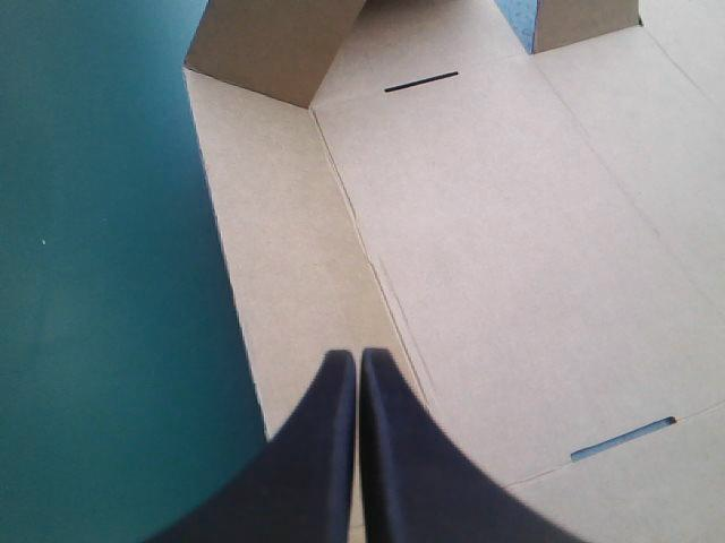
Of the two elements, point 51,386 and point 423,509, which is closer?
point 423,509

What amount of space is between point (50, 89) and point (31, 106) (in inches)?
0.80

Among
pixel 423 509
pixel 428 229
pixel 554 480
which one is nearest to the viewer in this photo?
pixel 423 509

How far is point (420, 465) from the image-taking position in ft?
0.25

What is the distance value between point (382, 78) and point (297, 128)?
3.35 inches

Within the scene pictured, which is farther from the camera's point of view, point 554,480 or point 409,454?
point 554,480

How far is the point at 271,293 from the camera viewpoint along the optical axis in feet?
0.92

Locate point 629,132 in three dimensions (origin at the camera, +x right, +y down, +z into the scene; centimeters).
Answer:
(19.4, -7.9, 40.4)

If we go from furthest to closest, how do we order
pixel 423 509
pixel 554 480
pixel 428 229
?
1. pixel 428 229
2. pixel 554 480
3. pixel 423 509

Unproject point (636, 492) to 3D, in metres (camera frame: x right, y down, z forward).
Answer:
(0.138, 0.124, 0.281)

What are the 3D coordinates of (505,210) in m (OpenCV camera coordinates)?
(0.098, -0.022, 0.371)

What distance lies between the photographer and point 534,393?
307 millimetres

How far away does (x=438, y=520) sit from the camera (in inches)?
2.41

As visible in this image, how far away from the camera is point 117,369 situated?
1.047 feet

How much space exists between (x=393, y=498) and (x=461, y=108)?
38.4cm

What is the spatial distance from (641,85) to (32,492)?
475 mm

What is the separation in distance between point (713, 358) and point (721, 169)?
14.4 cm

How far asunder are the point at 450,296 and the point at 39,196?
0.930ft

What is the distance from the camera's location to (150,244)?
1.188ft

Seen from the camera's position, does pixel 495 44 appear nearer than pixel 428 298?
No

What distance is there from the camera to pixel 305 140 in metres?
0.40

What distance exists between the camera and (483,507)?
0.212 ft

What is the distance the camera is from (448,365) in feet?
1.04
